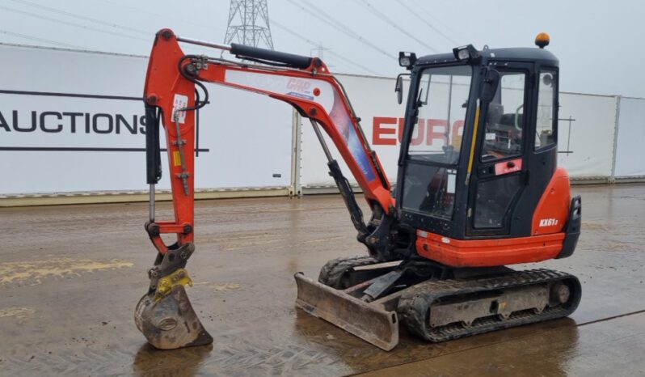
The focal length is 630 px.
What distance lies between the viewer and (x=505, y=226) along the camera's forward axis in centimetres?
554

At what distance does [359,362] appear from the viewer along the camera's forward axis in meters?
4.79

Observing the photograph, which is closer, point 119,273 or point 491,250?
point 491,250

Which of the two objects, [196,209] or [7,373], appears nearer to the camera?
[7,373]

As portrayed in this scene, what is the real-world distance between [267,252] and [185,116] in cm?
398

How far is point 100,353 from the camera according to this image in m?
4.80

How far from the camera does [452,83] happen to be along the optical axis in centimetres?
552

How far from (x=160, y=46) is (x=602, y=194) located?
50.4 feet

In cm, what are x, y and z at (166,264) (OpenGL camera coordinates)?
(-120, -59, -482)

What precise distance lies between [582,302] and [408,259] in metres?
2.15

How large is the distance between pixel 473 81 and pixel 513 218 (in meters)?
1.27

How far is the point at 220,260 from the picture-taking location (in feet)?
26.4

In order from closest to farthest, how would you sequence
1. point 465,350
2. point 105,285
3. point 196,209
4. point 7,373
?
point 7,373 → point 465,350 → point 105,285 → point 196,209

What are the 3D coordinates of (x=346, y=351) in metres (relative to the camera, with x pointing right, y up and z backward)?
(0.19, -1.30, -5.00)

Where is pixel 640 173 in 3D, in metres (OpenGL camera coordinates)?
(10.56, 0.50, -20.86)

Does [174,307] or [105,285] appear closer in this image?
[174,307]

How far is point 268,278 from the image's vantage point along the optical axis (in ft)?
23.6

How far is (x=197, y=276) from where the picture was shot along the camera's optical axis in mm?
7188

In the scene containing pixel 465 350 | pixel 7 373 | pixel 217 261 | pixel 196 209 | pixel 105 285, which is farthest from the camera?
pixel 196 209

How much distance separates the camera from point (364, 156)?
220 inches

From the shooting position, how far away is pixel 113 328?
5.36 meters

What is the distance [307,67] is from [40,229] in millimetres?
6229

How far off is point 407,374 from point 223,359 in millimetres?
1388
